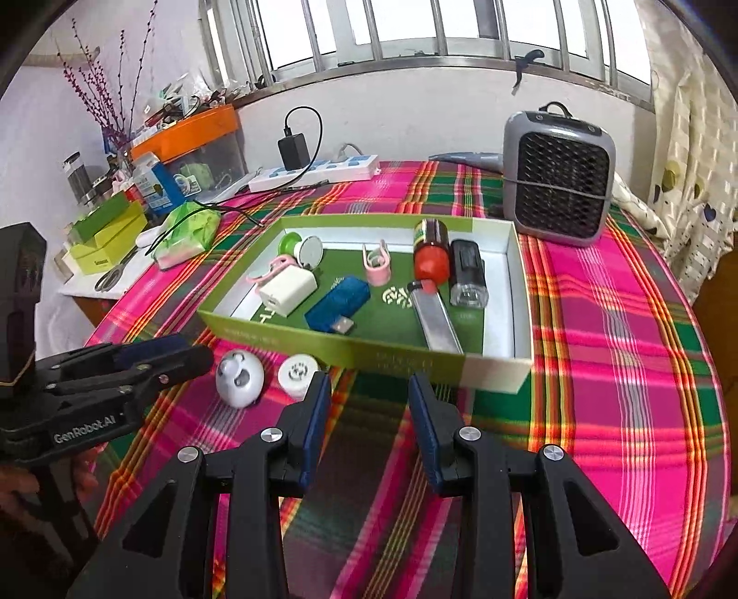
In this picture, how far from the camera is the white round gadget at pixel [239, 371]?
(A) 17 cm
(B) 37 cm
(A)
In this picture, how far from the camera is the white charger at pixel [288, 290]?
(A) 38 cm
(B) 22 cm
(B)
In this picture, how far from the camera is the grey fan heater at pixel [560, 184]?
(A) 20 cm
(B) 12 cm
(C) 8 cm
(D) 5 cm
(A)
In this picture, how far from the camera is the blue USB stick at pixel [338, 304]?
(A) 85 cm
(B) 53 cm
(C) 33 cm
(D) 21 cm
(D)
